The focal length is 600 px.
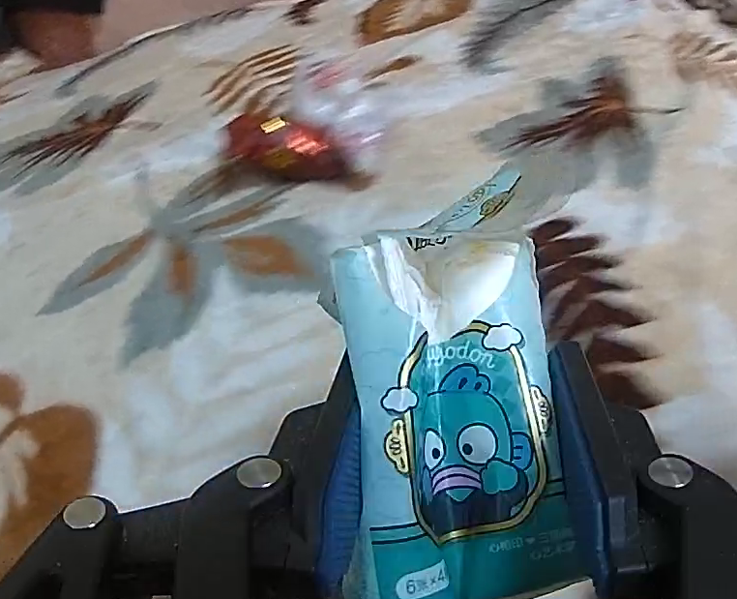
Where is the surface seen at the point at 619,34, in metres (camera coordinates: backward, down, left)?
(-0.438, -0.224, -0.212)

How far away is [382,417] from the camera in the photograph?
0.10 metres

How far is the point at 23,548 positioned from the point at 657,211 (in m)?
0.33

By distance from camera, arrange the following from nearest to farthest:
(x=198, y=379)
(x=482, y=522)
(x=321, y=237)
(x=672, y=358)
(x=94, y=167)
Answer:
(x=482, y=522) < (x=672, y=358) < (x=198, y=379) < (x=321, y=237) < (x=94, y=167)

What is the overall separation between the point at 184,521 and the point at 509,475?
55 millimetres

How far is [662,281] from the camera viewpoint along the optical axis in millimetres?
247

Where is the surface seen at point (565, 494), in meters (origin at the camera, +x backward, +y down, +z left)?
(-0.095, 0.035, -0.032)

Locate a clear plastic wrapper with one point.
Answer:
(343, 102)

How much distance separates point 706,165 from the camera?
12.14 inches

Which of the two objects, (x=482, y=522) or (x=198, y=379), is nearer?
(x=482, y=522)

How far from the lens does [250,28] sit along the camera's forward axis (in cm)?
52.7

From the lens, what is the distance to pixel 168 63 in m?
0.48

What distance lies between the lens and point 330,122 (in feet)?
1.11

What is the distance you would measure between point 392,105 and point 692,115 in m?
0.21

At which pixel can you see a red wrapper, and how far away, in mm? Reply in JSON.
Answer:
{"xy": [280, 148], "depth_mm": 320}

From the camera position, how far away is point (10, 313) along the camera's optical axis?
0.882ft

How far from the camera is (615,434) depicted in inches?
3.45

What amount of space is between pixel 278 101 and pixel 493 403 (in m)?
0.35

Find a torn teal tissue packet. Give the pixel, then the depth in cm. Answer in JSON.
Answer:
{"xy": [456, 432], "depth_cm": 10.1}

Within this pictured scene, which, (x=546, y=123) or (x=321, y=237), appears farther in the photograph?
(x=546, y=123)
